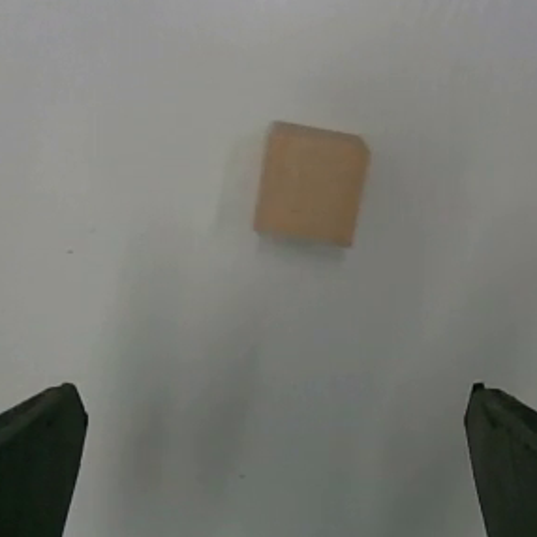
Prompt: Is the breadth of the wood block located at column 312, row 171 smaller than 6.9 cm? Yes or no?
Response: Yes

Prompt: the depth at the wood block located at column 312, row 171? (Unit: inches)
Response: Looks like 8.3 in.

